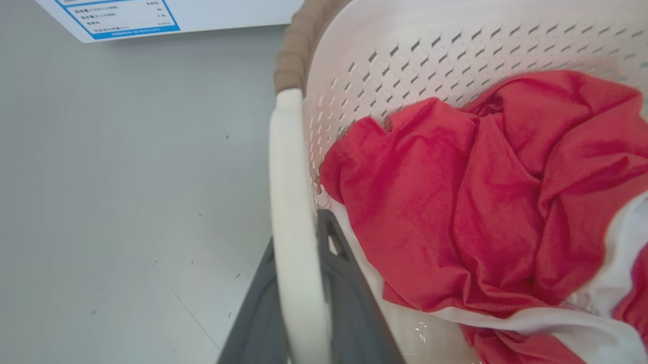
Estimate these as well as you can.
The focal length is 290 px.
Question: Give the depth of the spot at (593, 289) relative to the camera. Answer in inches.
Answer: 5.9 in

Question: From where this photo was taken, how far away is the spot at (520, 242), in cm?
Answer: 17.5 cm

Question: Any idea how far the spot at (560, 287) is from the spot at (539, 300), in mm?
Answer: 14 mm

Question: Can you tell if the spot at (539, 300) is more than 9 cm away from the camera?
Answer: yes

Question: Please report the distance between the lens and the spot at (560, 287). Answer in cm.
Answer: 15.9 cm

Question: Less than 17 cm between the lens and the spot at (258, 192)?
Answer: no

